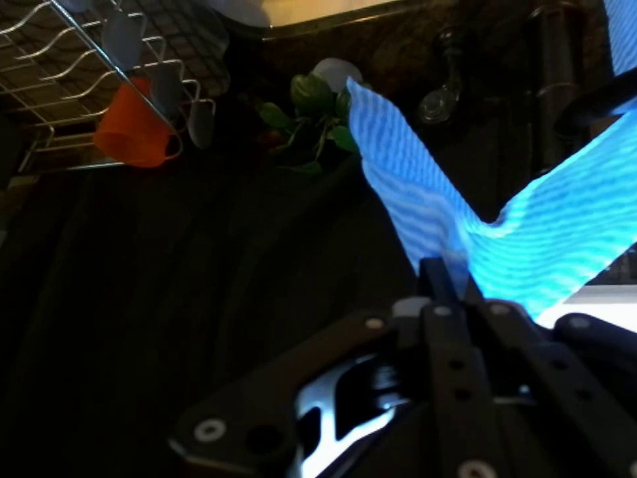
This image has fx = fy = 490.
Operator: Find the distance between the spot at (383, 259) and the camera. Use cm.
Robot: About 48.7 cm.
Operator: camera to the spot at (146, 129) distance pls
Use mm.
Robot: About 564 mm.
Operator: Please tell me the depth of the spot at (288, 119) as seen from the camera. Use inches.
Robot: About 21.4 in.
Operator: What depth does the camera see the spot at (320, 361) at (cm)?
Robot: About 10.5 cm.
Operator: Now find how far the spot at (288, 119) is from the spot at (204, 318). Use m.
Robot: About 0.238 m.
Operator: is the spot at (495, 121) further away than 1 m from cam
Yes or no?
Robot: No.
